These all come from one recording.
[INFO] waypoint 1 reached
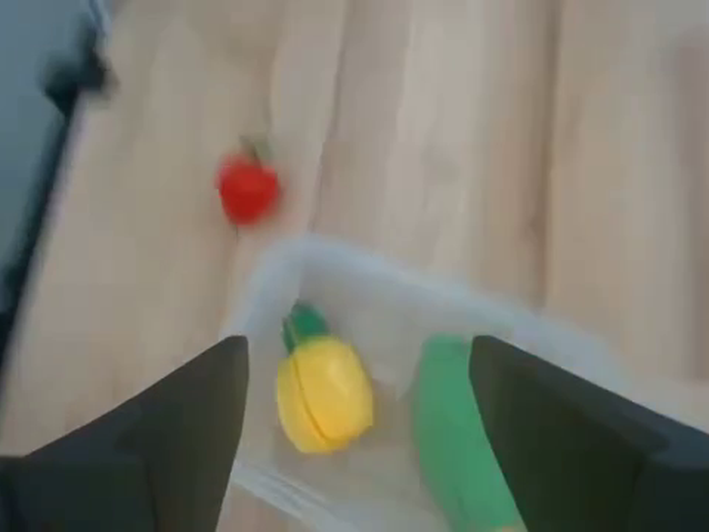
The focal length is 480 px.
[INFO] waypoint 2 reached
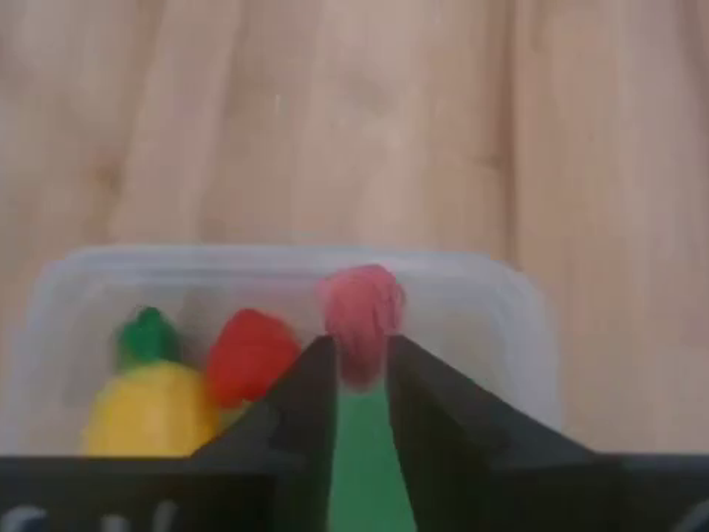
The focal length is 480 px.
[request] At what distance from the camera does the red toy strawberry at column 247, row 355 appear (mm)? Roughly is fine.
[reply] 159 mm
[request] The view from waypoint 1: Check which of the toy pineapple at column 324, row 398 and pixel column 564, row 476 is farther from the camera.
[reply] the toy pineapple at column 324, row 398
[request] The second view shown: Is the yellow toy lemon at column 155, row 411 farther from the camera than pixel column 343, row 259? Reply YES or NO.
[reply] NO
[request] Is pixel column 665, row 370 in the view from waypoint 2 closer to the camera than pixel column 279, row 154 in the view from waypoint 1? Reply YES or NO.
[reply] YES
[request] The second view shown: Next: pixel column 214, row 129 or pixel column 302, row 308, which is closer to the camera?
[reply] pixel column 302, row 308
